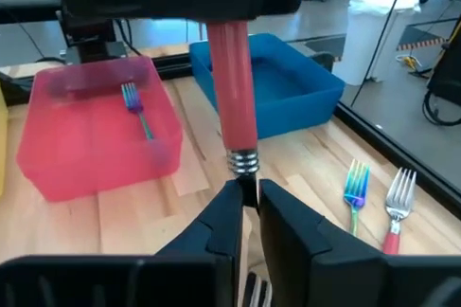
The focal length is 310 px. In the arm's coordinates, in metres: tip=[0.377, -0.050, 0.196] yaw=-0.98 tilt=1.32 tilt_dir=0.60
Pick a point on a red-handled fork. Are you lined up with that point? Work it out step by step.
Red-handled fork: at (233, 79)
Where the gripper would land if lowered straight down: (253, 190)
Gap right in the picture ≈ -0.007 m
Gap up in the picture ≈ 0.011 m
Picture right, in the arm's axes = (cos(yaw), sin(yaw)) = (cos(-0.98), sin(-0.98)) = (0.557, -0.830)
Picture up, in the arm's axes = (-sin(yaw), cos(yaw)) = (0.830, 0.557)
Move = gap right × picture right + gap up × picture up = -0.007 × (0.557, -0.830) + 0.011 × (0.830, 0.557) = (0.005, 0.012) m
Target = tip + move = (0.377, -0.050) + (0.005, 0.012) = (0.382, -0.038) m
Distance to move = √(0.005² + 0.012²) = 0.013 m
Lined up (within 0.02 m)? 0.013 < 0.02, so yes
